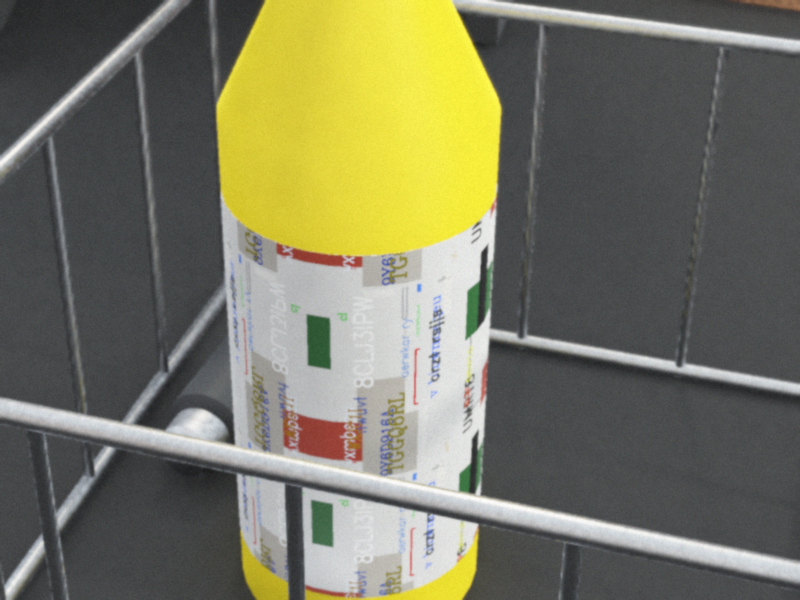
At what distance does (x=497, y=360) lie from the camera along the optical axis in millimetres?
491

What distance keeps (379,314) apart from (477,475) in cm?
7.0

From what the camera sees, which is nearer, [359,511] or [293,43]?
[293,43]

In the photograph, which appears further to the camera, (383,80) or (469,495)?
(383,80)

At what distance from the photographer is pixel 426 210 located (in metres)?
0.327

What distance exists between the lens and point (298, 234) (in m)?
0.329

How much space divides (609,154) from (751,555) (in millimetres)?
364

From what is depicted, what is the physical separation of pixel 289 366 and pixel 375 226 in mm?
43

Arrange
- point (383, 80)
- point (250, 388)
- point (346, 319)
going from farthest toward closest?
point (250, 388) → point (346, 319) → point (383, 80)

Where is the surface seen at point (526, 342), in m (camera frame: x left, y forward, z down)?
(-0.039, 0.492, 0.013)

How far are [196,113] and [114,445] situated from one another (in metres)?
0.364

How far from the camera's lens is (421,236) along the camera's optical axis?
0.330m

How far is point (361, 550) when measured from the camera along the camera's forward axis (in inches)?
14.77

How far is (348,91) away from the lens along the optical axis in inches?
12.43

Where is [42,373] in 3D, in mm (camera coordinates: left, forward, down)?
(109, 483, 23)

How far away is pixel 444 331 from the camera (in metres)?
0.348

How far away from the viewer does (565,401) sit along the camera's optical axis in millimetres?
474

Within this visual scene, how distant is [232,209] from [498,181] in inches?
10.06

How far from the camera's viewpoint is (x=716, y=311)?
1.691ft

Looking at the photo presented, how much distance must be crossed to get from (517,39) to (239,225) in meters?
0.372

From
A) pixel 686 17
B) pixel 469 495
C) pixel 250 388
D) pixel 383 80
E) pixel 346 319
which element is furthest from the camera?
pixel 686 17

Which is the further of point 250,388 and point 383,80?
point 250,388

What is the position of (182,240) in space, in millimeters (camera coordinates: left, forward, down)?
(76, 548, -21)
